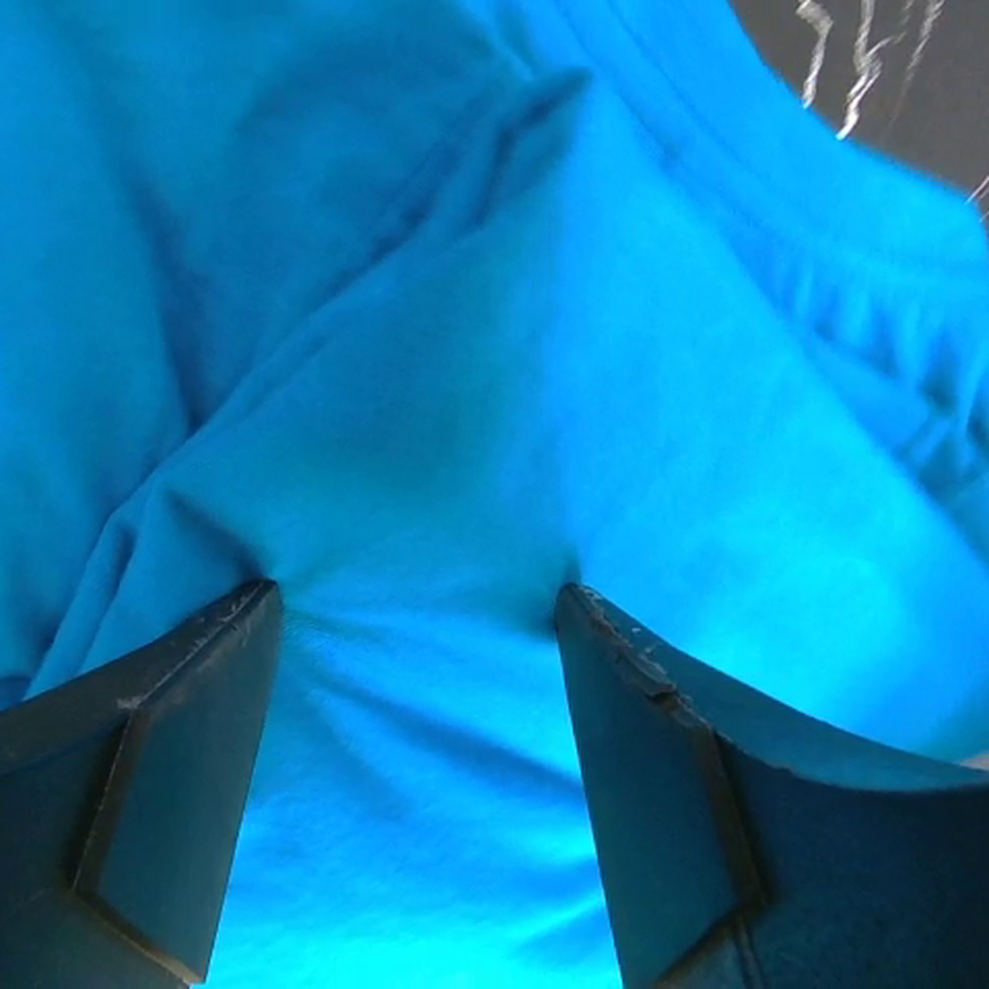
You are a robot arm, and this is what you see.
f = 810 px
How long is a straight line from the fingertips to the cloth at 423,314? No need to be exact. About 5 centimeters straight-line.
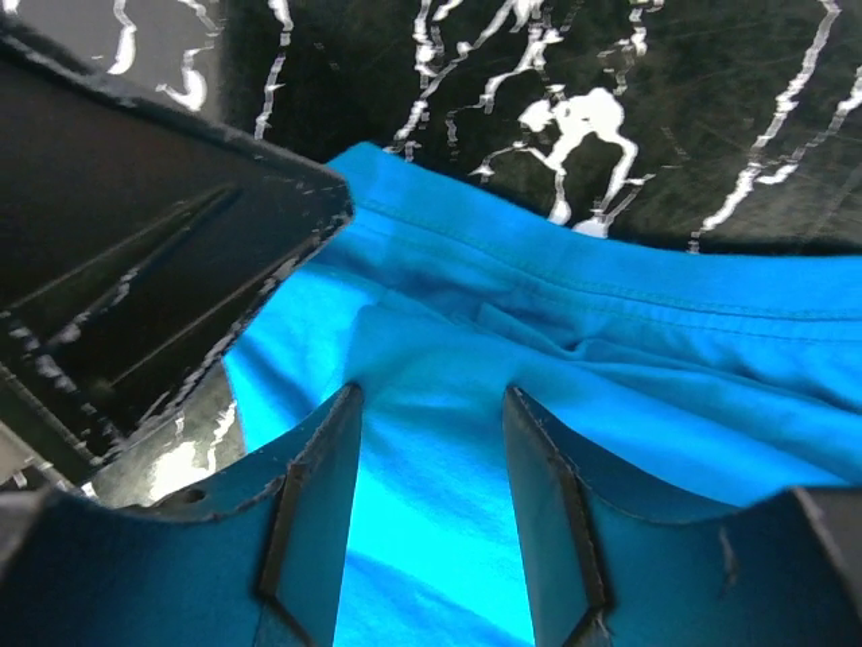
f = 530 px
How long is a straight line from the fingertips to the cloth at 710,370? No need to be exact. About 8 centimeters straight-line.
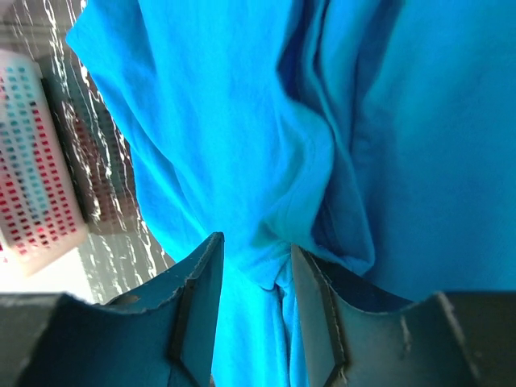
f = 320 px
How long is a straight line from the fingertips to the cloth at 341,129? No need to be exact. About 6 centimeters straight-line.
